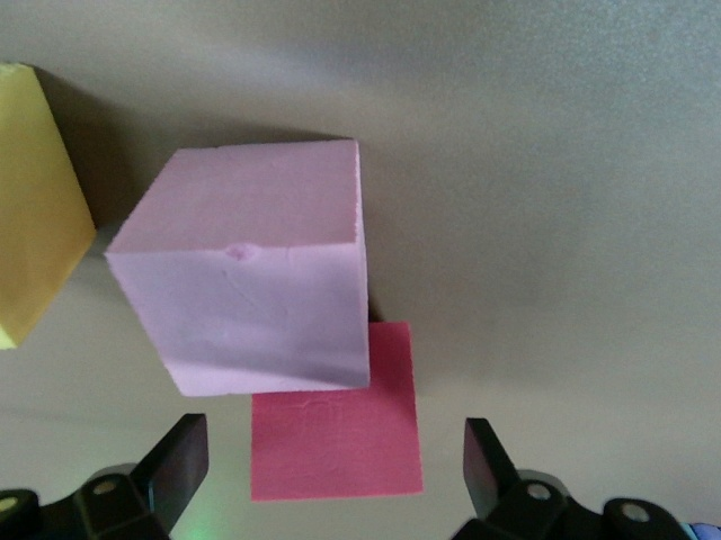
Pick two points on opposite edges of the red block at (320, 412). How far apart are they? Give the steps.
True span ≈ 6.0 cm
Endpoints: (252, 417), (416, 407)
Apparent span = √((416 - 252)² + (417 - 407)²) = 164 px
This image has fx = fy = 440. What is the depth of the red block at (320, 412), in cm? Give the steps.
Depth = focal length · true span / apparent span = 440 · 6.0 / 164 = 16.1 cm
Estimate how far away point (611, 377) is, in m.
0.25
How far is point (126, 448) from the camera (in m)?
0.28
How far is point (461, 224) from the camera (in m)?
0.17
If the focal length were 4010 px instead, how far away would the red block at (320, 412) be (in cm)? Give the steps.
Depth = focal length · true span / apparent span = 4010 · 6.0 / 164 = 146.7 cm
